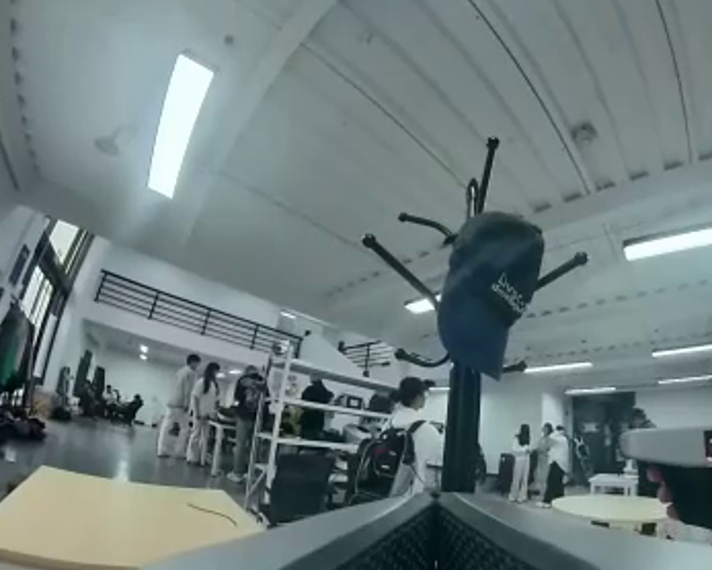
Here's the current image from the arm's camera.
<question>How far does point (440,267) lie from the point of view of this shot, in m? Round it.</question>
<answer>Around 2.79 meters.</answer>
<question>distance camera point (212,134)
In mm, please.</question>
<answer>About 1879 millimeters.</answer>
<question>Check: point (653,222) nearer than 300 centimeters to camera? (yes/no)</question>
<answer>Yes</answer>
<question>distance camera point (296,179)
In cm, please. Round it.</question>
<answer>The depth is 239 centimeters.</answer>
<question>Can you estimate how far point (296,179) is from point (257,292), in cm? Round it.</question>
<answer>Roughly 208 centimeters in a straight line.</answer>
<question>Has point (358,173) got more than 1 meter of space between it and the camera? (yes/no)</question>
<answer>Yes</answer>
